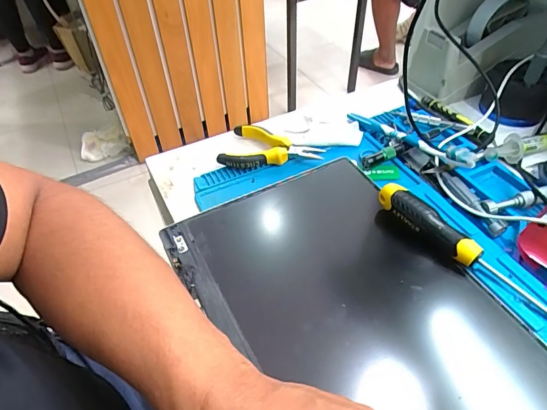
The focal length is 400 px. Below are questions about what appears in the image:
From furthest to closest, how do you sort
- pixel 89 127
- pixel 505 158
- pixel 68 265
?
1. pixel 89 127
2. pixel 505 158
3. pixel 68 265

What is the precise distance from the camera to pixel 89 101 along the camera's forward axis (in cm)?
243.8

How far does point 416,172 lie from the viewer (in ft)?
1.475

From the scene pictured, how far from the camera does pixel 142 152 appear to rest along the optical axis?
2.172m

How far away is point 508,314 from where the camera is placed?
1.072 ft

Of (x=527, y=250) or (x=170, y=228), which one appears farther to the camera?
(x=170, y=228)

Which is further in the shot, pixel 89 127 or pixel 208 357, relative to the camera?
pixel 89 127

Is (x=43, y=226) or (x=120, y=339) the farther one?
(x=43, y=226)

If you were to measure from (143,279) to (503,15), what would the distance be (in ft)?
1.810

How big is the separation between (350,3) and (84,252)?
1.778 metres

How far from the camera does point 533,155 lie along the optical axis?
18.10 inches

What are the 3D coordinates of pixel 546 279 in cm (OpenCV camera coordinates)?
(23.7, 6.5, 34.6)

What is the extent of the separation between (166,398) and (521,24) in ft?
1.976

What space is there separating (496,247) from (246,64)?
47.89 inches

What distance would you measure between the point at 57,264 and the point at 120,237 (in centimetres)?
4.5

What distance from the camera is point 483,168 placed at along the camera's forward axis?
44.7 centimetres

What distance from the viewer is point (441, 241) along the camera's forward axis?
0.361 metres

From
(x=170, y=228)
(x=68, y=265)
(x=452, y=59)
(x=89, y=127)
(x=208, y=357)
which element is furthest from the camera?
(x=89, y=127)

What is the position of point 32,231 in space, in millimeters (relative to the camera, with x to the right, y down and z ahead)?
(-176, 19, 292)

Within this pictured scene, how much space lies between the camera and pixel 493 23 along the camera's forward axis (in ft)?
1.724

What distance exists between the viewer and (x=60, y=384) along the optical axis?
1.004ft

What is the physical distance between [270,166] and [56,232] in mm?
245

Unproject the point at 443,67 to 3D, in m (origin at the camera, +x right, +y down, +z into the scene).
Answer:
(0.219, -0.177, 0.514)
